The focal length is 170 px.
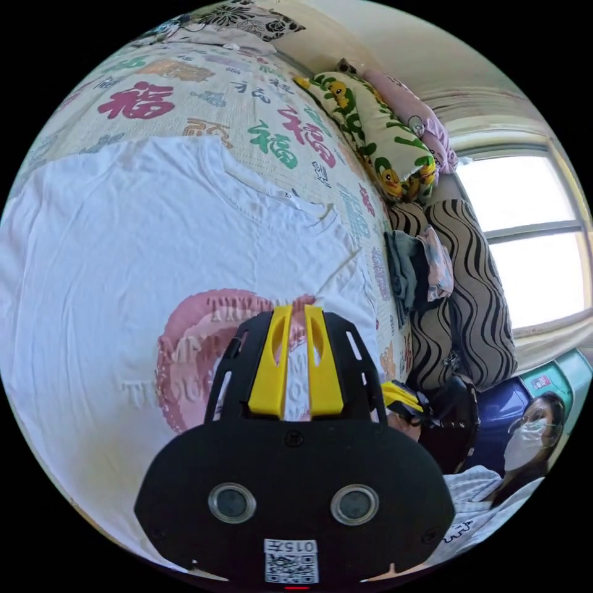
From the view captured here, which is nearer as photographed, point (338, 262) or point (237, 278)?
point (237, 278)

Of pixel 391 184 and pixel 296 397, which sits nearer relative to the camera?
pixel 296 397

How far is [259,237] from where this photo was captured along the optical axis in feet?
0.62

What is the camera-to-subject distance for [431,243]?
532 millimetres

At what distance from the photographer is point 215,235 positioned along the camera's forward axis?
0.15 metres

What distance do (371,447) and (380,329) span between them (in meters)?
0.42

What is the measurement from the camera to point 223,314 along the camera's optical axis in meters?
0.15

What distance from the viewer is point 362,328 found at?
348 millimetres

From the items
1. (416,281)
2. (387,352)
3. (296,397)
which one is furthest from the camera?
(416,281)

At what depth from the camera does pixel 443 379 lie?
2.224 feet

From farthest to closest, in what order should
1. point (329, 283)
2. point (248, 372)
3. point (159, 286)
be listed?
point (329, 283)
point (159, 286)
point (248, 372)

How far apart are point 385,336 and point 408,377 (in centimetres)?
58.8

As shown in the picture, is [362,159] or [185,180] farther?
[362,159]

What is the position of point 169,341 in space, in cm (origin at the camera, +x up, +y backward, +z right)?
(-3.2, -11.5, -10.5)

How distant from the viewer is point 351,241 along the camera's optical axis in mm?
363

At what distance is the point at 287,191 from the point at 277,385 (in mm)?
260

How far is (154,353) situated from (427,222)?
111.9cm

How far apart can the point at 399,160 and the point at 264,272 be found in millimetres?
845

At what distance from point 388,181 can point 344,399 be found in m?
0.98

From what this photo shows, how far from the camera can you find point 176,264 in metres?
0.12

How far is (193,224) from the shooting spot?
13.7cm

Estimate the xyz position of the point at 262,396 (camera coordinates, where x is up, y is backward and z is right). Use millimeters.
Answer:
(-39, -64, -15)

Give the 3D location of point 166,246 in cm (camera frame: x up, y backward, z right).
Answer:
(4.8, -11.9, -11.4)
